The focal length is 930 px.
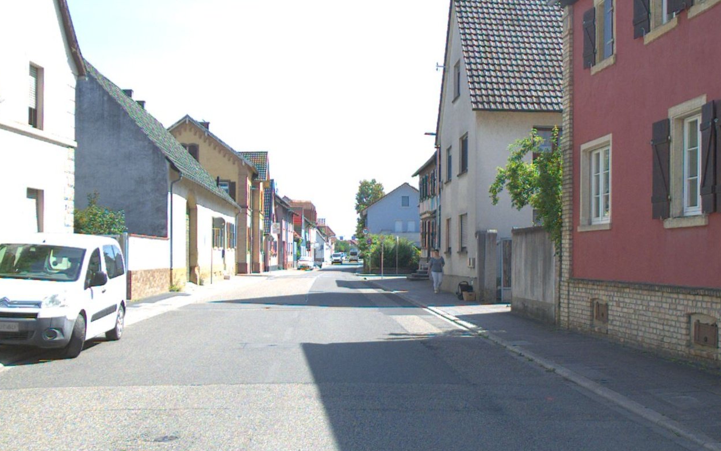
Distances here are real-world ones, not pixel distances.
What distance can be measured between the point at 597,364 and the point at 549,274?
7.68 metres

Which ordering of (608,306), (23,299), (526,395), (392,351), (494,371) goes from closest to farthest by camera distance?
(526,395), (494,371), (23,299), (392,351), (608,306)

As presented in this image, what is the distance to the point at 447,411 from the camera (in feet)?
29.8

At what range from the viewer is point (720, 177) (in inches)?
469

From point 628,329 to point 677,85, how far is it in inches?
152

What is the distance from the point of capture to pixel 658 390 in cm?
1011

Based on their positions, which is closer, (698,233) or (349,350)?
(698,233)

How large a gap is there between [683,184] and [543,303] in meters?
7.45

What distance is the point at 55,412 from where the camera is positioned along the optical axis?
29.2 ft

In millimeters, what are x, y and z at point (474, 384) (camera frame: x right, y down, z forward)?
(1358, 1807, 10995)

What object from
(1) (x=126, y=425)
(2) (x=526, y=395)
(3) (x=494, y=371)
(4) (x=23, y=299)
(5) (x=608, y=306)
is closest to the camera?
(1) (x=126, y=425)

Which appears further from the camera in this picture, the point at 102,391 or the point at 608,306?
the point at 608,306

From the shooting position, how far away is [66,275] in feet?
47.4

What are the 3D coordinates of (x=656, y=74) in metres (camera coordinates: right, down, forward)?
(4.52, -2.20, 14.05)

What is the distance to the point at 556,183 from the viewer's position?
18.2 meters

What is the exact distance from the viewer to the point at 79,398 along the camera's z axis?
9861 millimetres

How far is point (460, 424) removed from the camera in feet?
27.3

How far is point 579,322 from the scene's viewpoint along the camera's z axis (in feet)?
57.5

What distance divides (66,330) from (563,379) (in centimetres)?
698

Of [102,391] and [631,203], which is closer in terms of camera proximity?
[102,391]

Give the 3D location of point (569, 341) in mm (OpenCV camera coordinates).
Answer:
(3567, 1887, 15673)

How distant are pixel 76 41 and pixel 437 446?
18176 millimetres

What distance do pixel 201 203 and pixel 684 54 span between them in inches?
1343
